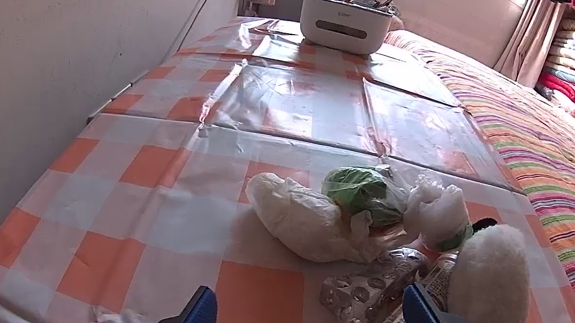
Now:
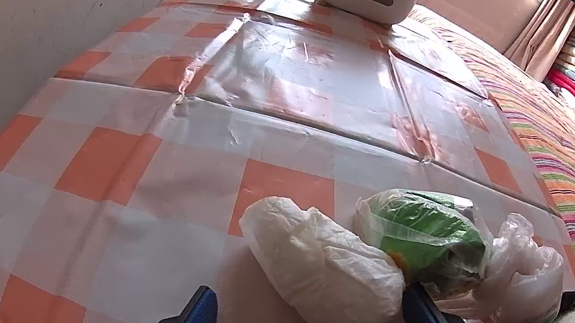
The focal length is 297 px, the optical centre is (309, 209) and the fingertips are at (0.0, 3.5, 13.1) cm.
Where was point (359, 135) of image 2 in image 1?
[330, 142]
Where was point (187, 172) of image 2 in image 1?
[210, 169]
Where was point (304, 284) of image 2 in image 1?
[280, 217]
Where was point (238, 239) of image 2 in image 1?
[245, 204]
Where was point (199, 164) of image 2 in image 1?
[218, 165]
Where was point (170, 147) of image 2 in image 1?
[198, 155]
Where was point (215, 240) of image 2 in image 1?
[230, 205]
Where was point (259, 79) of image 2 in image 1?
[256, 110]
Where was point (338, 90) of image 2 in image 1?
[317, 113]
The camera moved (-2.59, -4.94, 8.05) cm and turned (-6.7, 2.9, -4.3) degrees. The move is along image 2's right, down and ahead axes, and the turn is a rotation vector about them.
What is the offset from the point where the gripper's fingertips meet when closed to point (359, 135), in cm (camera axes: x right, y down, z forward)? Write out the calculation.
In image 1: (330, 142)
Lens distortion: small
With the camera's turn undone = (330, 142) rotated by (6.7, -2.9, 4.3) degrees = (322, 106)
Disparity in x = 322 − 359 = -37 px
Pixels from centre = 322 − 309 = 13 px
Depth = (focal length × move right − pixels from centre × move ahead) / disparity = (297 × (-2.59) − 13 × 8.05) / (-37) = (-769.23 − 104.65) / (-37) = -873.88 / (-37) = 23.6 cm
Right of the camera ≈ 4.1 cm
Down from the camera ≈ -6.1 cm
From the fingertips = (right, down, depth) − fingertips = (4.1, -6.1, 23.6) − (0.0, 3.5, 13.1) = (4.1, -9.6, 10.5) cm
Would closing now pinch that exact spot? no
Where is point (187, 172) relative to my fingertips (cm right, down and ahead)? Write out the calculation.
In image 1: (210, 169)
Lens distortion: small
With the camera's turn undone = (210, 169) rotated by (6.7, -2.9, 4.3) degrees = (195, 124)
Disparity in y = 124 − 172 = -48 px
Pixels from centre = 124 − 209 = -85 px
Depth = (focal length × move down − pixels from centre × move ahead) / disparity = (297 × (-4.94) − (-85) × 8.05) / (-48) = (-1467.18 − (-684.25)) / (-48) = -782.93 / (-48) = 16.3 cm
Right of the camera ≈ -7.2 cm
Down from the camera ≈ -2.2 cm
From the fingertips = (right, down, depth) − fingertips = (-7.2, -2.2, 16.3) − (0.0, 3.5, 13.1) = (-7.2, -5.7, 3.2) cm
Would closing now pinch that exact spot? no
